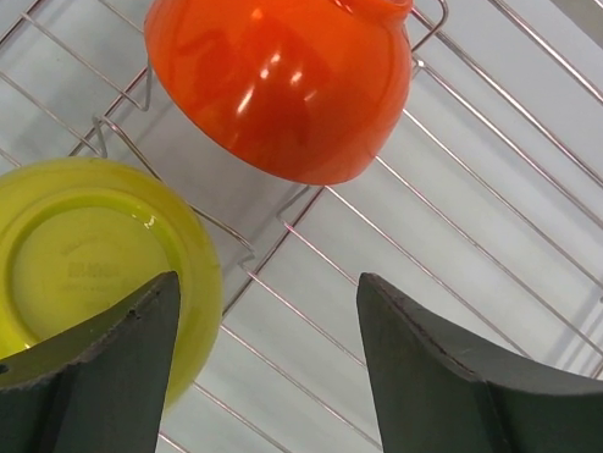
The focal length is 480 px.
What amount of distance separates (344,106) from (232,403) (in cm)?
17.8

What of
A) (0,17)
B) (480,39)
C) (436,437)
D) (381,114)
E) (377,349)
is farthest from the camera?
(480,39)

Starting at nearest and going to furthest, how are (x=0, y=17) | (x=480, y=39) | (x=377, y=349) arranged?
(x=377, y=349), (x=0, y=17), (x=480, y=39)

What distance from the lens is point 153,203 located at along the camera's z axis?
16.4 cm

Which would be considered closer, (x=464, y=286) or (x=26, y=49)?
(x=26, y=49)

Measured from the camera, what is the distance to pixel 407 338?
0.10 metres

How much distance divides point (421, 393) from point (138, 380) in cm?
6.1

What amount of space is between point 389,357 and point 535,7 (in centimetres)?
28.4

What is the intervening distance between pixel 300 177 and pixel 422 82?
0.509 feet

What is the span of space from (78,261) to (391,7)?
0.13 m

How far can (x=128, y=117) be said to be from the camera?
25.6 centimetres

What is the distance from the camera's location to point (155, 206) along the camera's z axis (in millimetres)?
163

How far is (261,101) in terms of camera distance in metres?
0.16

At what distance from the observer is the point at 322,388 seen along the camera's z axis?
274mm

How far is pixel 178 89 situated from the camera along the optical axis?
164mm

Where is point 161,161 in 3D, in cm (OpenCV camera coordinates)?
(-7.8, -3.6, 25.9)

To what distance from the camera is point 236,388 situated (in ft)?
0.86

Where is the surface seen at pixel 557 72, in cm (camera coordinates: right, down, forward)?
(16.1, -9.7, 30.9)

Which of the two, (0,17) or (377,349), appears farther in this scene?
(0,17)

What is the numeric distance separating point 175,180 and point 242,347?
10.1 cm

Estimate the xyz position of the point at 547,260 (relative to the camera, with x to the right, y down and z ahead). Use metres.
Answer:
(0.153, 0.021, 0.305)

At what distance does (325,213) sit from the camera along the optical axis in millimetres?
278
